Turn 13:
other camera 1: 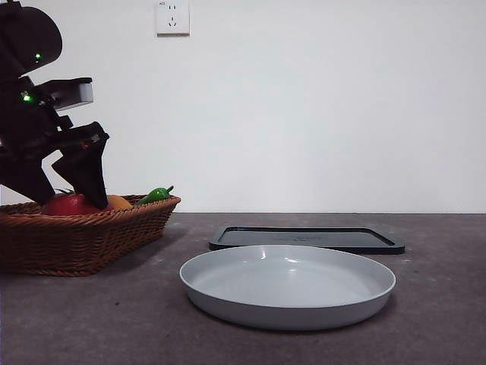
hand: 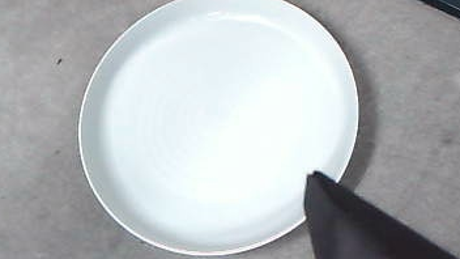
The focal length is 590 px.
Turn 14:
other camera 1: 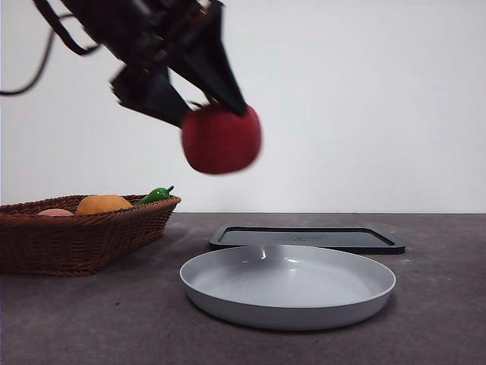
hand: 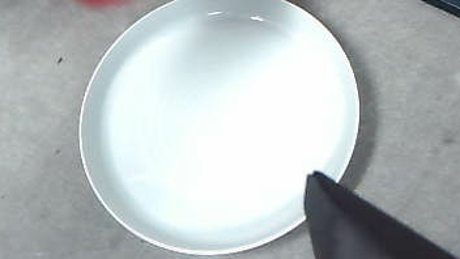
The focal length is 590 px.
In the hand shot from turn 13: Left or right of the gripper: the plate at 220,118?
right
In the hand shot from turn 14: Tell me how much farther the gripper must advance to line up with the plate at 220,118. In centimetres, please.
approx. 24.7 cm
